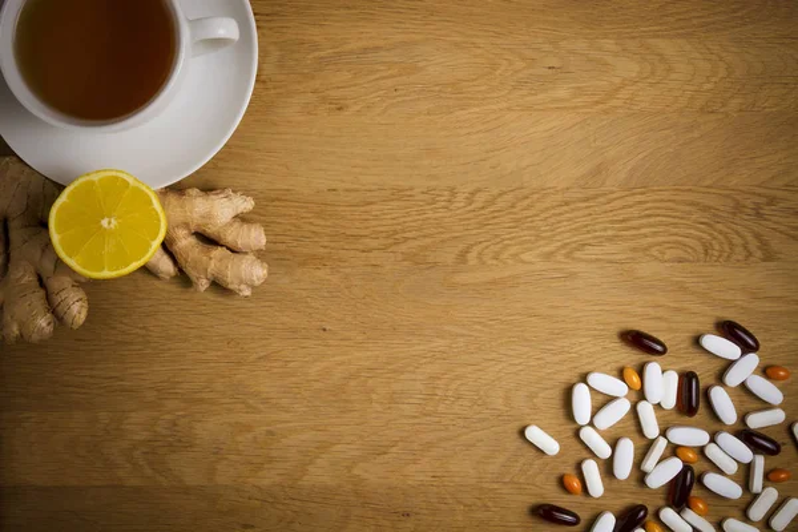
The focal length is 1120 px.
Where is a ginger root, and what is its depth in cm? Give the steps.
Location: (216, 229)
Opposite edges: (158, 194), (264, 281)
Size in the image = sqrt((264 - 158)**2 + (281 - 194)**2) = 137 px
Real size ~ 7.3 cm
Distance from the camera = focal length * real size / size in the image = 1120 * 7.3 / 137 = 59.7 cm
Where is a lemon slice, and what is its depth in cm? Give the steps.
Location: (107, 224)
Opposite edges: (51, 236), (164, 213)
Size in the image = sqrt((164 - 51)**2 + (236 - 213)**2) = 115 px
Real size ~ 5.7 cm
Distance from the camera = focal length * real size / size in the image = 1120 * 5.7 / 115 = 55.5 cm
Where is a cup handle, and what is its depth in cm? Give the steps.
Location: (212, 35)
Opposite edges: (192, 40), (237, 27)
Size in the image = sqrt((237 - 192)**2 + (40 - 27)**2) = 47 px
Real size ~ 2.2 cm
Distance from the camera = focal length * real size / size in the image = 1120 * 2.2 / 47 = 52.4 cm
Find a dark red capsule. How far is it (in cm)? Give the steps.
Location: (645, 342)
Opposite edges: (621, 333), (666, 351)
Size in the image = sqrt((666 - 621)**2 + (351 - 333)**2) = 48 px
Real size ~ 2.7 cm
Distance from the camera = focal length * real size / size in the image = 1120 * 2.7 / 48 = 63.0 cm
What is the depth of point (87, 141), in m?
0.563
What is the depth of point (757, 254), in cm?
62.6
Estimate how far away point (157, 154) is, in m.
0.567
